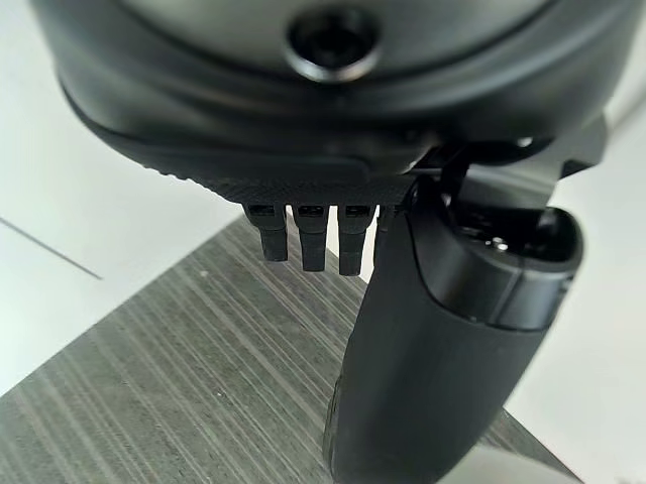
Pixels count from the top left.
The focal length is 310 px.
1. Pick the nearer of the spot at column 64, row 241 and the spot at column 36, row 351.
The spot at column 64, row 241.
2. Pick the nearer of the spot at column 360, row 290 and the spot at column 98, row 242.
The spot at column 98, row 242.
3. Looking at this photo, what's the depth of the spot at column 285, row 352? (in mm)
630 millimeters.
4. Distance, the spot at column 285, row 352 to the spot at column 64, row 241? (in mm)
413 millimeters.
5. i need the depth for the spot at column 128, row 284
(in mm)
637 millimeters.
